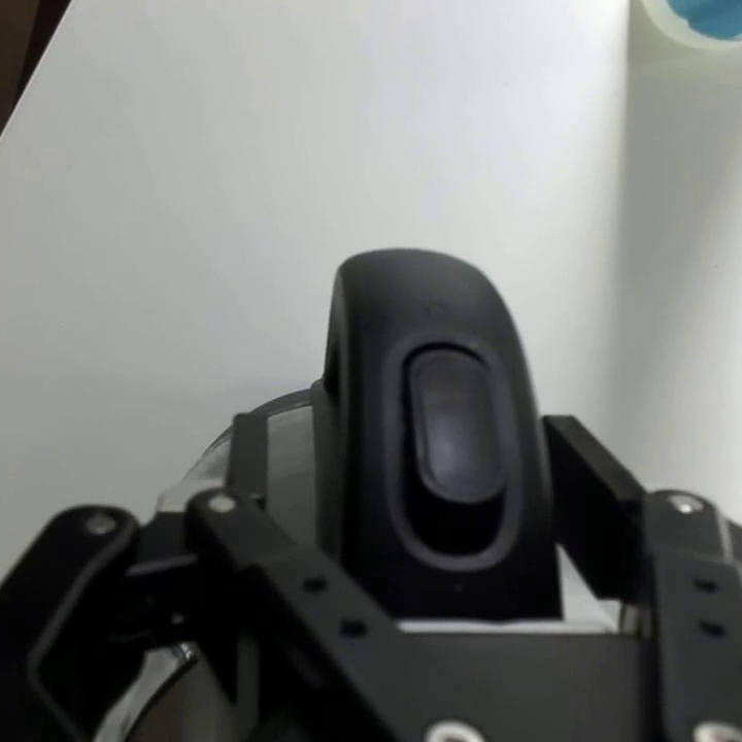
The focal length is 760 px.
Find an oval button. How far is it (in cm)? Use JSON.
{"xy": [461, 428], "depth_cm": 14.4}
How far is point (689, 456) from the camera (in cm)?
33.1
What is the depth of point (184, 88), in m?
0.307
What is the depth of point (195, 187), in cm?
31.5
